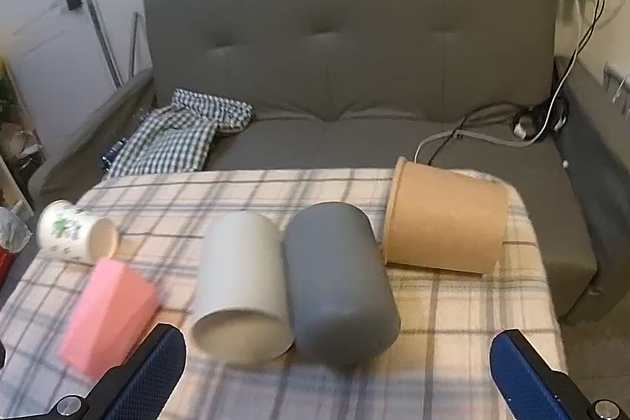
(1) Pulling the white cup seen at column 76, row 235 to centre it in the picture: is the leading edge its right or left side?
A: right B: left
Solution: A
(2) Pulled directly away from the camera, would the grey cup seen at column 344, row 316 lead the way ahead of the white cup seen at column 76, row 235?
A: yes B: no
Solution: B
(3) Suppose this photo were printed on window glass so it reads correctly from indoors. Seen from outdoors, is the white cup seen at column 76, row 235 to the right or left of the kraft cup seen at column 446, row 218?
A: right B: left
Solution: A
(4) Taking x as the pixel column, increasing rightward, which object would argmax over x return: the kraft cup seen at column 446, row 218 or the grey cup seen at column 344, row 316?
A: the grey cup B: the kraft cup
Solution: B
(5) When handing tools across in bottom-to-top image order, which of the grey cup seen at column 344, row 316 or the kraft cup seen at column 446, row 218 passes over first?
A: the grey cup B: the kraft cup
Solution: A
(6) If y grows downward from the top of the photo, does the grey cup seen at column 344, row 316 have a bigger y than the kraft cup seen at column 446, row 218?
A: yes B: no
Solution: A
